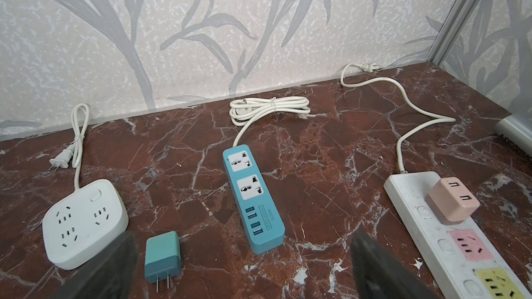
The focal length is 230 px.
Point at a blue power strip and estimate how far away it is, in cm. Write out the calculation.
Pixel: (263, 224)
Edge pixels: (237, 146), (271, 248)
Size in the image = sqrt((271 - 237)^2 + (248 - 146)^2) = 108 px
Real size ≈ 16.0 cm
Depth = focal length * real size / size in the image = 230 * 16.0 / 108 = 34.1 cm
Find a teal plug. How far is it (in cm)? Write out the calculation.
Pixel: (162, 245)
Edge pixels: (145, 261), (181, 261)
Size in the image = 181 - 145 = 36 px
Real size ≈ 4.5 cm
Depth = focal length * real size / size in the image = 230 * 4.5 / 36 = 28.8 cm
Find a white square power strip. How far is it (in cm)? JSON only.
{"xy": [483, 290], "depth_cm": 25.5}
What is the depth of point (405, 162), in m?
0.411
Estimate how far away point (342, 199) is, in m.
0.365
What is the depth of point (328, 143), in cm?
44.7
